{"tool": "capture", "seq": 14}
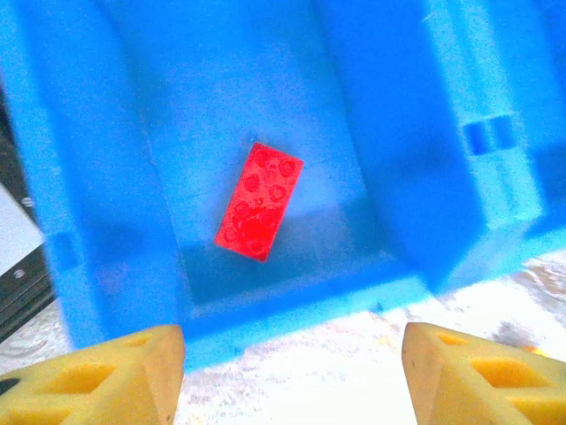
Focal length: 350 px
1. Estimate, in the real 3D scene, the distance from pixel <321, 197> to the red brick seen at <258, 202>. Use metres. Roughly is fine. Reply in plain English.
From pixel <321, 197> to the red brick seen at <258, 202> it is 0.04 metres.
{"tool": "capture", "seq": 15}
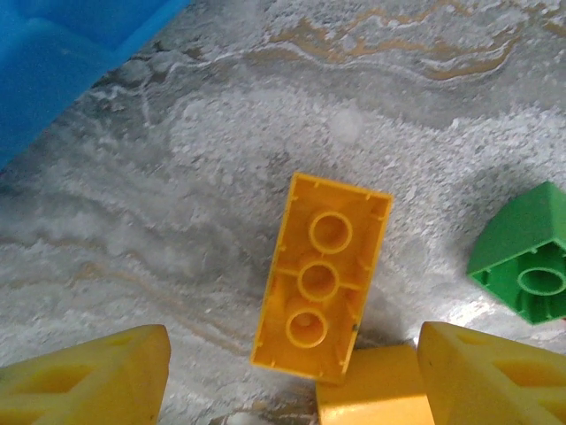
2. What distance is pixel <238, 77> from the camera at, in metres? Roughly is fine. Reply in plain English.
From where the picture was taken, pixel <238, 77> is about 0.13 metres away.
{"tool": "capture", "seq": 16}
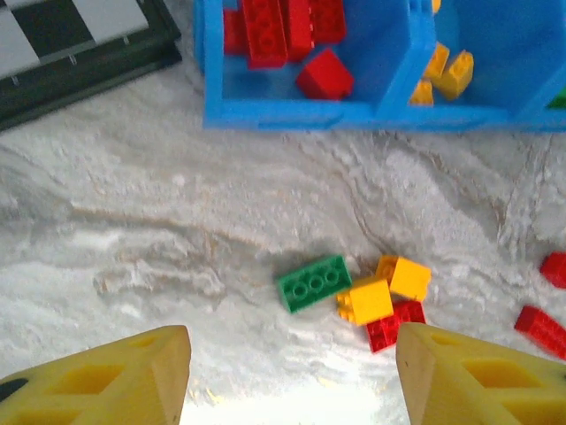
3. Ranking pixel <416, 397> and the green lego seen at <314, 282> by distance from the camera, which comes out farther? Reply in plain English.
Ranking pixel <416, 397> and the green lego seen at <314, 282> by depth, the farther comes out as the green lego seen at <314, 282>.
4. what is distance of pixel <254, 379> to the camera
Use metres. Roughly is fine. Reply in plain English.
The estimated depth of pixel <254, 379> from the camera is 0.31 metres.
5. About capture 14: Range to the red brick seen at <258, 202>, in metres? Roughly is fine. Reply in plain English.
The distance between the lens and the red brick seen at <258, 202> is 0.20 metres.
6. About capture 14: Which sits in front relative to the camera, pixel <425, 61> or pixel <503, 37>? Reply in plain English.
Comparing pixel <425, 61> and pixel <503, 37>, the smaller distance from the camera belongs to pixel <425, 61>.
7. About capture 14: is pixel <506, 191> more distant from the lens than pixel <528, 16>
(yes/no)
no
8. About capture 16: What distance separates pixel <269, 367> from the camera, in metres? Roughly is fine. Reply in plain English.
The distance from the camera to pixel <269, 367> is 0.31 metres.
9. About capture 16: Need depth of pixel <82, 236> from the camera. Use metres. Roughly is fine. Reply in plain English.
Looking through the camera, pixel <82, 236> is about 0.28 metres away.
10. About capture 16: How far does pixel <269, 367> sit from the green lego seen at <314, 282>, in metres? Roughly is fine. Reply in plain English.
Between the green lego seen at <314, 282> and pixel <269, 367>, the distance is 0.09 metres.
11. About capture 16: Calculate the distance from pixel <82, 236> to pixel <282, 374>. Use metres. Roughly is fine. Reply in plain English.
Pixel <82, 236> and pixel <282, 374> are 0.21 metres apart.
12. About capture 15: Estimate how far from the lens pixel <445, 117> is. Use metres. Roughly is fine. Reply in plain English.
The camera sees pixel <445, 117> at a depth of 0.13 metres.
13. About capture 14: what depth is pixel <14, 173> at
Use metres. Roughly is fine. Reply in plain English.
The distance between the lens and pixel <14, 173> is 0.18 metres.
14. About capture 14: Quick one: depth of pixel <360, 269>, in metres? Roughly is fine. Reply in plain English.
Seen from the camera, pixel <360, 269> lies at a depth of 0.22 metres.
